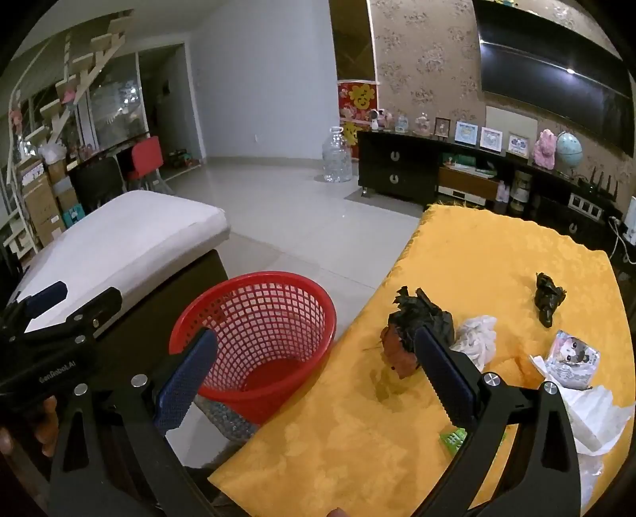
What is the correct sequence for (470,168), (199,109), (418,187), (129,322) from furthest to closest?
(199,109) > (418,187) > (470,168) > (129,322)

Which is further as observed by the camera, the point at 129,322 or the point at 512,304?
the point at 129,322

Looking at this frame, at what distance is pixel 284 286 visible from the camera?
0.353 meters

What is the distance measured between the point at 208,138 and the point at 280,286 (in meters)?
3.520

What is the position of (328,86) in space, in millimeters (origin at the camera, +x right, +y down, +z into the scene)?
(101, -1432, 1629)

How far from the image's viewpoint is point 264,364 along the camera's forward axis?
418 mm

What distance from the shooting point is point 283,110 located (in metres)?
2.036

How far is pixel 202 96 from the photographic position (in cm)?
255.3

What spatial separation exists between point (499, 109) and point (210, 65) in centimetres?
316.4

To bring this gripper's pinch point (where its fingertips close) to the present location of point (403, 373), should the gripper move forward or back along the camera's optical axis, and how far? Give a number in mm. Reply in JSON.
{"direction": "forward", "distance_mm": 67}

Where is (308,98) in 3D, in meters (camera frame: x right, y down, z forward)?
(-0.068, -1.429, 1.801)

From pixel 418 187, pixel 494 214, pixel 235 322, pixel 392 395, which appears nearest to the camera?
pixel 392 395

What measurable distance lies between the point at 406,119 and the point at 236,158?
2276 mm

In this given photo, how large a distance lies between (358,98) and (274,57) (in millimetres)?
1013

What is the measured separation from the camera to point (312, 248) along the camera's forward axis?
3.686ft

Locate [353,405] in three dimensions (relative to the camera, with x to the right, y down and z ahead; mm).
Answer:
(35, 132, 198)

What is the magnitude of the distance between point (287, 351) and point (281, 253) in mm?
729

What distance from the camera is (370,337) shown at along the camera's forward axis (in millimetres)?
260

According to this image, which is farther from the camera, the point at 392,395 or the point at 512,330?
the point at 512,330

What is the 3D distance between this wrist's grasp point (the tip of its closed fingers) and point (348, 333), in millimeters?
150

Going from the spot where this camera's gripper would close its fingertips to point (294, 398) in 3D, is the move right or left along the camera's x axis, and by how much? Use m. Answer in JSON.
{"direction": "left", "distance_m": 0.022}

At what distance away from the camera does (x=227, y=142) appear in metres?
2.769

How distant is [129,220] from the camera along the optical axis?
545 millimetres

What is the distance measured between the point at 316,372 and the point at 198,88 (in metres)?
3.791

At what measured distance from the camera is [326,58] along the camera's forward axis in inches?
58.03

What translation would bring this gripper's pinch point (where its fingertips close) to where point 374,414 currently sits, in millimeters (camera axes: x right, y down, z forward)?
(51, 102, 59)
